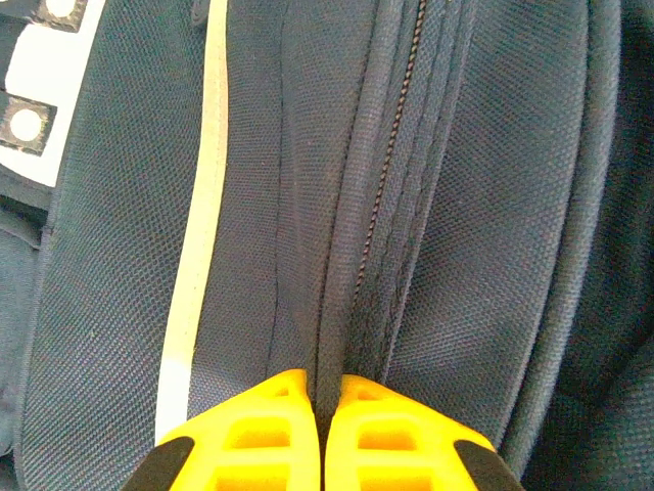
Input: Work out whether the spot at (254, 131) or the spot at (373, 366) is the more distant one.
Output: Between the spot at (254, 131) and the spot at (373, 366), the one lying at greater depth is the spot at (254, 131).
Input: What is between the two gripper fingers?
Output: A fold of dark fabric on the bag-like item is between the gripper fingers.
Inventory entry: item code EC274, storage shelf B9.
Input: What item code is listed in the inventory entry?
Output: The item code listed is EC274.
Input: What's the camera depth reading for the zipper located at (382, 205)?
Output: In camera coordinates, the zipper located at (382, 205) has a depth of 72 millimeters.
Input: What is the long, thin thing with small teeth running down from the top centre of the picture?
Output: It is a zipper set into the dark fabric.
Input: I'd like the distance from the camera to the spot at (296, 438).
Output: Looking through the camera, the spot at (296, 438) is about 64 millimeters away.
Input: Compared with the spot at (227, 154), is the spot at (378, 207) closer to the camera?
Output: Yes.
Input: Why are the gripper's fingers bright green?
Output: They aren't green; the gripper's fingers are yellow-orange.
